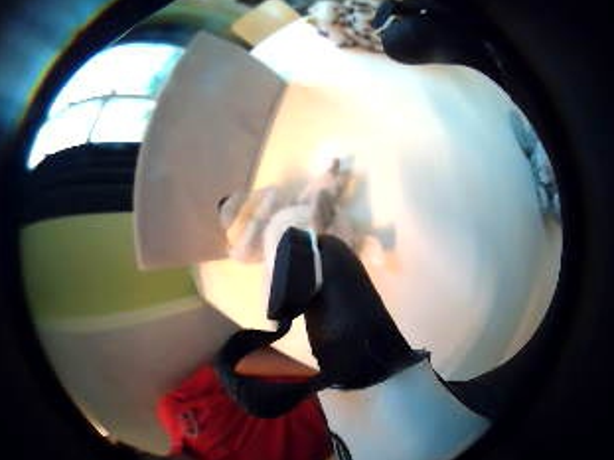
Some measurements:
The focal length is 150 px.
- From the viewpoint of this shot, is pixel (x=235, y=143) under 4 inches away?
- no
- what is distance of pixel (x=184, y=127) to the camera
[inches] Reply in plain English.
- Approximately 4.5 inches.
- Looking at this photo, what's the depth of pixel (x=153, y=220) in inches? Reply in plain English.
- That's 5.3 inches.
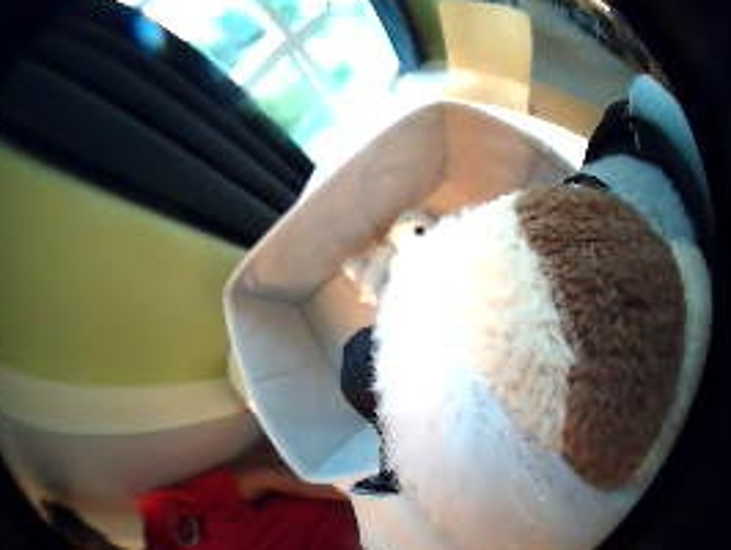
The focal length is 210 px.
- From the viewpoint of this shot, is pixel (x=226, y=191) under 27 inches away?
- yes
- what is distance of pixel (x=383, y=191) to the camera
[inches] Reply in plain English.
- Approximately 10.6 inches.
- Looking at this photo, what's the depth of pixel (x=298, y=169) in inches? Reply in plain English.
- That's 22.7 inches.
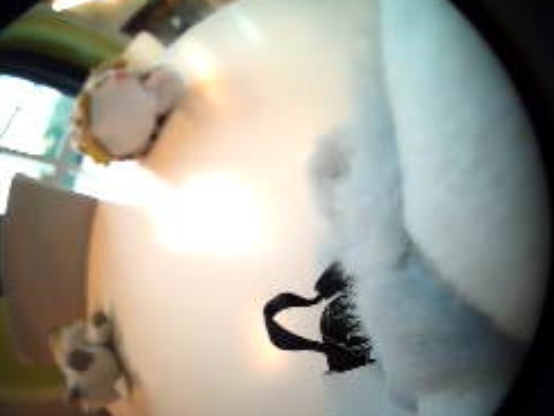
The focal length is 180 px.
- From the viewpoint of this shot, is pixel (x=207, y=214) under 6.4 inches away?
- yes
- what is distance of pixel (x=225, y=348) to the camera
[inches] Reply in plain English.
- Approximately 2.7 inches.
- Looking at this photo, what's the depth of pixel (x=107, y=94) in inches? Reply in plain English.
- That's 2.6 inches.
